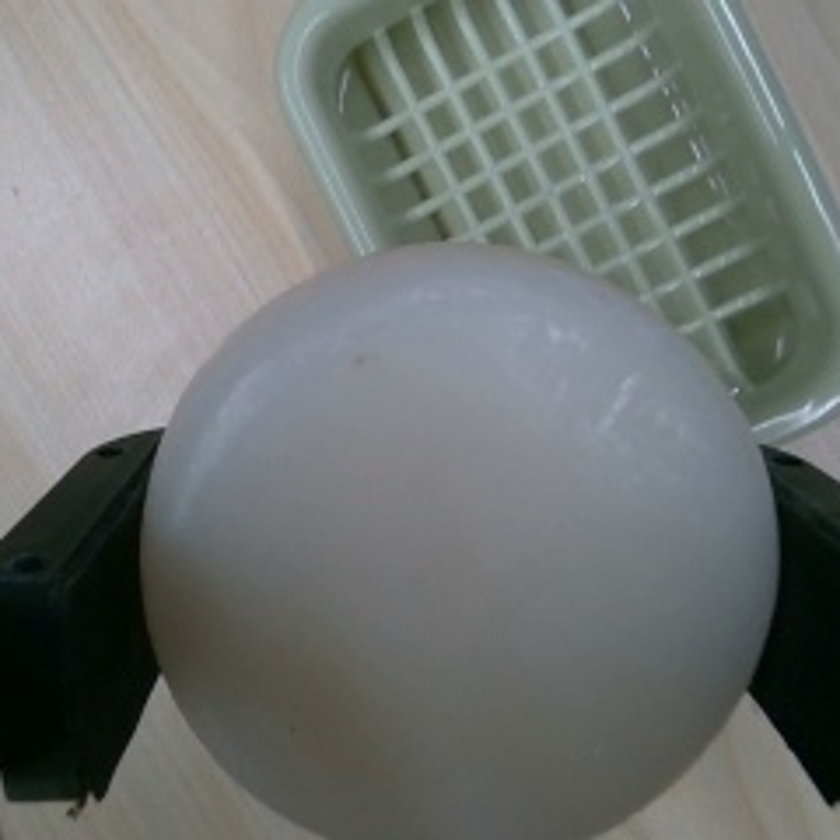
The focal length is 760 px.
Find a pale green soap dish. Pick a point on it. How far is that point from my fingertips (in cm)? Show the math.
Where the fingertips would meet: at (419, 463), depth ≈ 11.2 cm
Pale green soap dish: at (568, 131), depth ≈ 16.1 cm
Forward = object depth - fingertip depth = 16.1 - 11.2 = 4.9 cm
Right of the fingertips ≈ 3.6 cm
Down from the fingertips ≈ -6.8 cm
Straight-line distance = √(forward² + right² + down²) = √(4.9² + 3.6² + (-6.8)²) = 9.1 cm
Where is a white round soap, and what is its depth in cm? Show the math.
Location: (460, 530)
Edge pixels: (145, 542), (775, 542)
Span in pixels = 775 - 145 = 630 px
True span ≈ 6.4 cm
Distance from the camera = focal length · true span / span in pixels = 760 · 6.4 / 630 = 7.7 cm
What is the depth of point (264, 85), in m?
0.182
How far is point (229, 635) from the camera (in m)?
0.077
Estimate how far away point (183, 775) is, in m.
0.203
